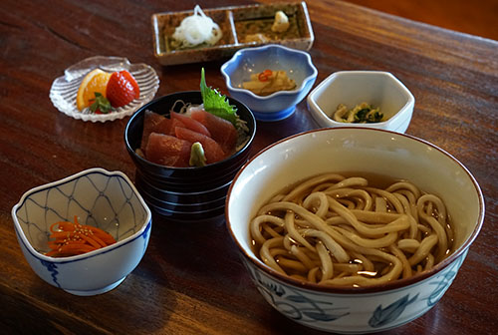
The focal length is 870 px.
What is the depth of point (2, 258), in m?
0.693
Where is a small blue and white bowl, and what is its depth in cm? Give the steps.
Pixel: (90, 209)
Endpoints: (16, 233), (151, 224)
Size in the image = sqrt((151 - 16)^2 + (233 - 224)^2) = 135 px
True size: about 10.6 cm
Distance = focal length * true size / size in the image = 870 * 10.6 / 135 = 68.3 cm
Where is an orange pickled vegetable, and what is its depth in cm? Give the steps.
Pixel: (76, 238)
Endpoints: (48, 242), (113, 237)
Size in the image = sqrt((113 - 48)^2 + (242 - 237)^2) = 65 px
True size: about 5.0 cm
Distance = focal length * true size / size in the image = 870 * 5.0 / 65 = 66.9 cm
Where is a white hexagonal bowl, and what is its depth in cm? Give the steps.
Pixel: (360, 94)
Endpoints: (309, 95), (414, 102)
Size in the image = sqrt((414 - 309)^2 + (102 - 95)^2) = 105 px
True size: about 9.8 cm
Distance = focal length * true size / size in the image = 870 * 9.8 / 105 = 81.2 cm
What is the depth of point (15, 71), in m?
0.913
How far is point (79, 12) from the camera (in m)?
1.015
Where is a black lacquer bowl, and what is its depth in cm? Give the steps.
Pixel: (185, 180)
Endpoints: (156, 99), (206, 218)
Size in the image = sqrt((206 - 156)^2 + (218 - 99)^2) = 129 px
True size: about 10.4 cm
Distance = focal length * true size / size in the image = 870 * 10.4 / 129 = 70.1 cm
